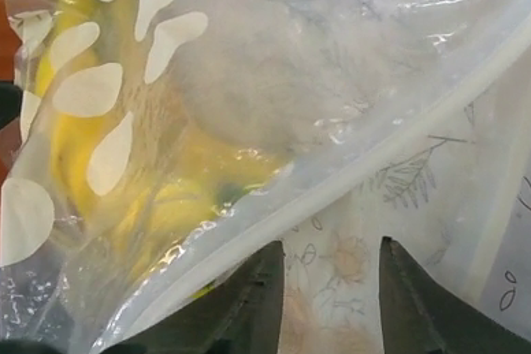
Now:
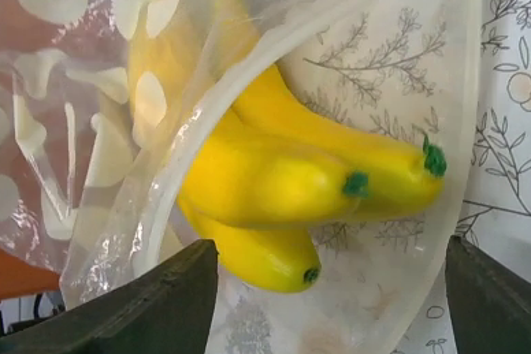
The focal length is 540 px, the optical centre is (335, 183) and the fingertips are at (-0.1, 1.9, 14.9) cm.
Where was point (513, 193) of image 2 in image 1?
[469, 123]
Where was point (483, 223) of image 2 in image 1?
[439, 156]
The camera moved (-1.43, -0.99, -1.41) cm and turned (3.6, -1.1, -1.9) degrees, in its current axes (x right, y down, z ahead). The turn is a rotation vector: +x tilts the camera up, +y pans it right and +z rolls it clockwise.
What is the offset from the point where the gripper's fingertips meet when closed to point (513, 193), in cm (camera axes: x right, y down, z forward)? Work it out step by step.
Same point in image 1: (469, 123)
Lens distortion: small
Corrected for the turn = (469, 123) rotated by (-3.6, 1.1, 1.9) degrees = (481, 162)
Disparity in x = 481 - 513 = -32 px
Pixels from centre = 481 - 335 = 146 px
Depth = (focal length * move right - pixels from centre * move ahead) / disparity = (540 * (-1.43) - 146 * (-1.41)) / (-32) = (-772.2 - (-205.86)) / (-32) = -566.34 / (-32) = 17.7 cm
Right of the camera = (x - centre x) * depth / focal length = (513 - 335) * 17.7 / 540 = 5.8 cm
Down from the camera = (y - centre y) * depth / focal length = (193 - 183) * 17.7 / 540 = 0.3 cm
Offset = (right, down, depth) - fingertips = (5.8, 0.3, 17.7) - (-0.1, 1.9, 14.9) = (5.9, -1.6, 2.8) cm
Between the fingers? no
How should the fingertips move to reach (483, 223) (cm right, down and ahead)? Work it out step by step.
Same point in image 1: (439, 156)
Lens distortion: small
Corrected for the turn = (439, 156) rotated by (-3.6, 1.1, 1.9) degrees = (450, 194)
Disparity in x = 450 - 483 = -33 px
Pixels from centre = 450 - 335 = 115 px
Depth = (focal length * move right - pixels from centre * move ahead) / disparity = (540 * (-1.43) - 115 * (-1.41)) / (-33) = (-772.2 - (-162.15)) / (-33) = -610.05 / (-33) = 18.5 cm
Right of the camera = (x - centre x) * depth / focal length = (483 - 335) * 18.5 / 540 = 5.1 cm
Down from the camera = (y - centre y) * depth / focal length = (223 - 183) * 18.5 / 540 = 1.4 cm
Offset = (right, down, depth) - fingertips = (5.1, 1.4, 18.5) - (-0.1, 1.9, 14.9) = (5.2, -0.5, 3.6) cm
Between the fingers? no
